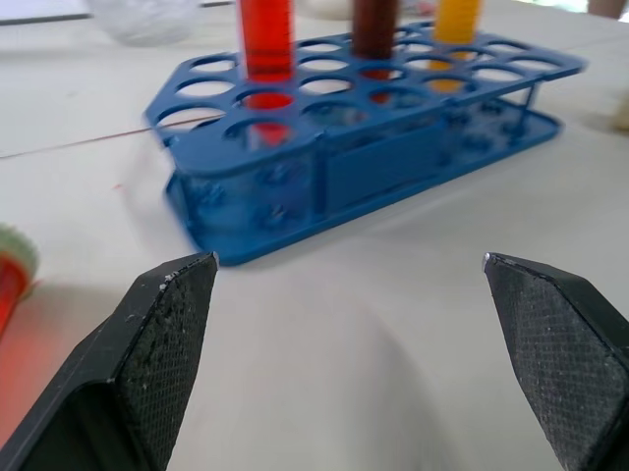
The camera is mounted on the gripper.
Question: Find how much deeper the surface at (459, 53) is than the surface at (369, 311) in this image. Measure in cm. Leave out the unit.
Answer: 10.9

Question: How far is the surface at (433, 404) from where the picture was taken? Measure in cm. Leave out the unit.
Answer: 11.4

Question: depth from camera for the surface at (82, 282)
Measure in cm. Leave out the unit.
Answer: 15.3

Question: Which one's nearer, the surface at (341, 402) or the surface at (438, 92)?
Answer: surface at (341, 402)

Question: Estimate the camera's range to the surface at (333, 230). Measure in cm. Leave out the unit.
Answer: 18.1

